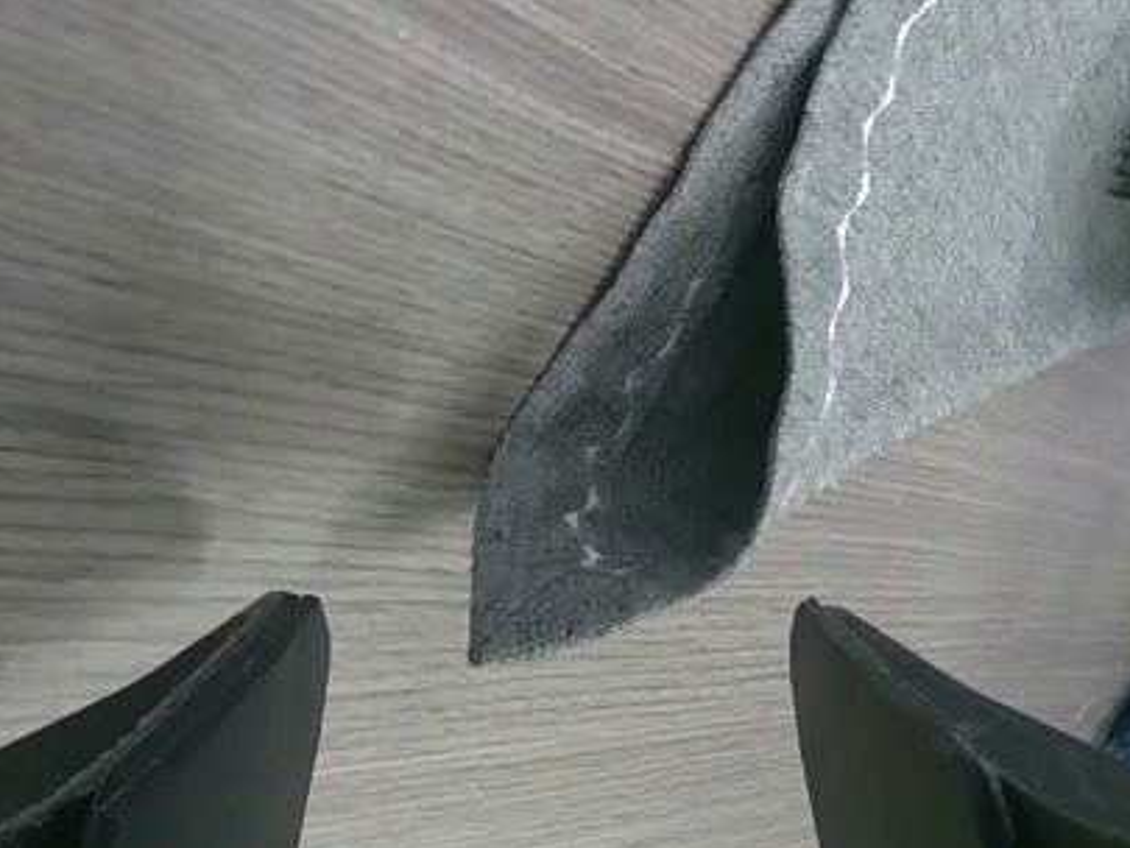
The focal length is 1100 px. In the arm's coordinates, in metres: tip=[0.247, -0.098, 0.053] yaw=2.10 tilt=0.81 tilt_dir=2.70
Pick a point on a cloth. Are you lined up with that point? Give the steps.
Cloth: at (1075, 71)
Spot straight below the gripper: (383, 514)
Error right in the image ≈ 0.203 m
Error up in the image ≈ 0.058 m
Image right, in the arm's axes = (cos(yaw), sin(yaw)) = (cos(2.10), sin(2.10)) = (-0.505, 0.863)
Image up, in the arm's axes = (-sin(yaw), cos(yaw)) = (-0.863, -0.505)
Move = error right * image right + error up * image up = 0.203 * (-0.505, 0.863) + 0.058 * (-0.863, -0.505) = (-0.153, 0.146) m
Goal = tip + move = (0.247, -0.098) + (-0.153, 0.146) = (0.094, 0.048) m
Distance to move = sqrt((-0.153)^2 + 0.146^2) = 0.211 m
Lined up (within 0.02 m)? 0.211 >= 0.02, so no
